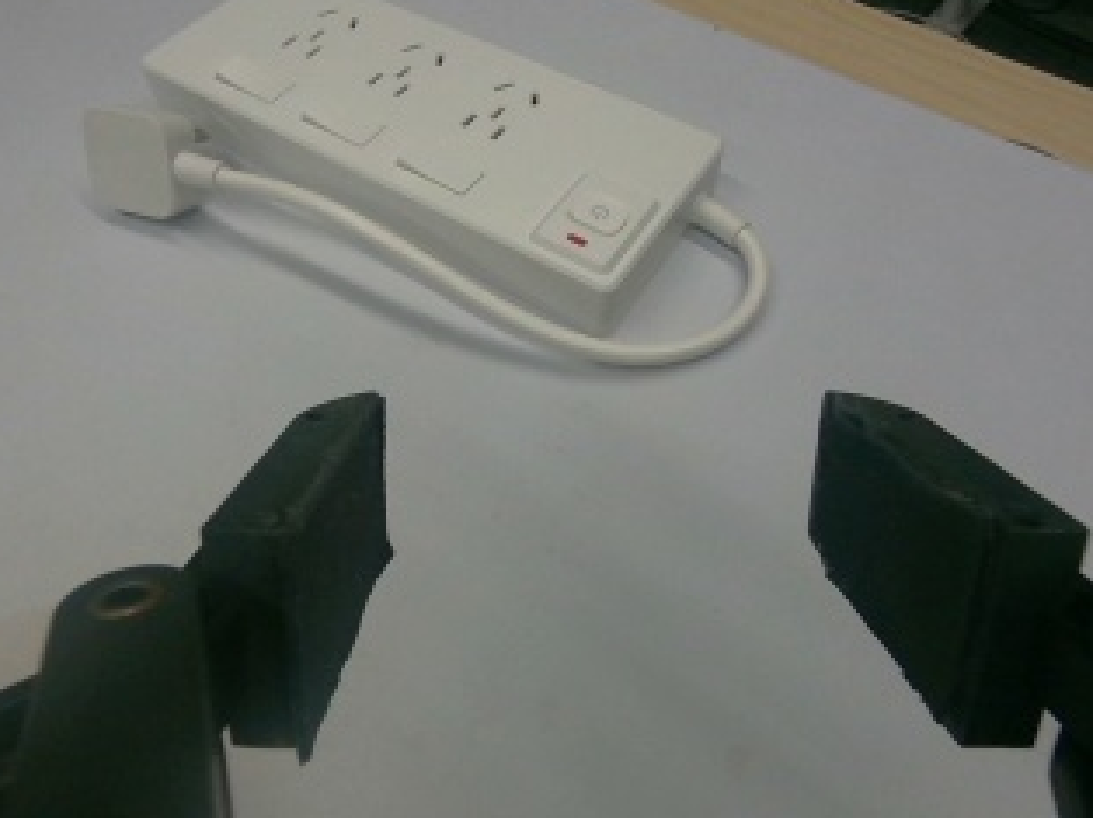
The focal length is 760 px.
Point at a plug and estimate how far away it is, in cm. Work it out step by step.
Location: (134, 137)
Endpoints: (144, 109), (144, 214)
Apparent size = 214 - 109 = 105 px
True size: about 3.6 cm
Distance = focal length * true size / apparent size = 760 * 3.6 / 105 = 26.1 cm
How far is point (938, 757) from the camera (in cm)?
18.6
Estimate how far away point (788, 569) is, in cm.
21.0
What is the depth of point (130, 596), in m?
0.068
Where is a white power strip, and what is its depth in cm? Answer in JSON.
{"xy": [520, 168], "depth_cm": 26.0}
